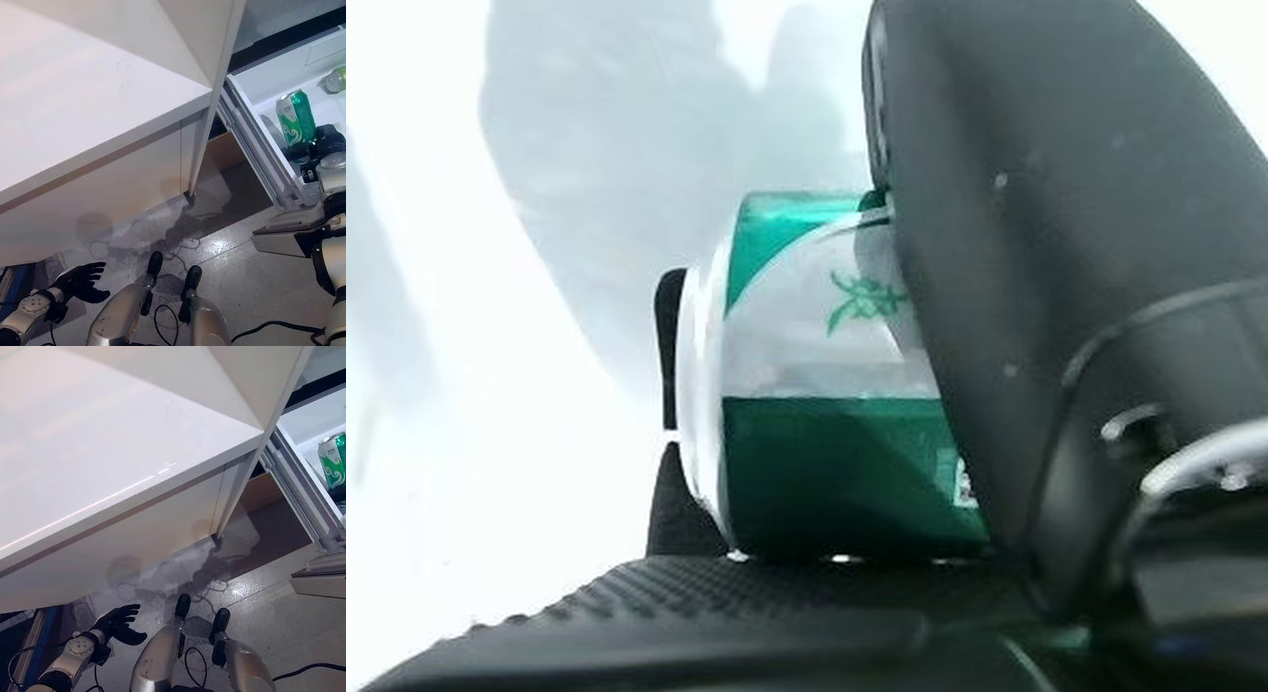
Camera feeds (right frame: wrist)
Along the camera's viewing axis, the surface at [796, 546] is 0.08 metres out.
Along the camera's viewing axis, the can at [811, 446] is 0.08 metres out.
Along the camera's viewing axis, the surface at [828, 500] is 0.08 metres out.
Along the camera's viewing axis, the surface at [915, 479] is 0.08 metres out.
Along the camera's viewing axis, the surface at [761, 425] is 0.08 metres out.
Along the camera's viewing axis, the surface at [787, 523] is 0.08 metres out.
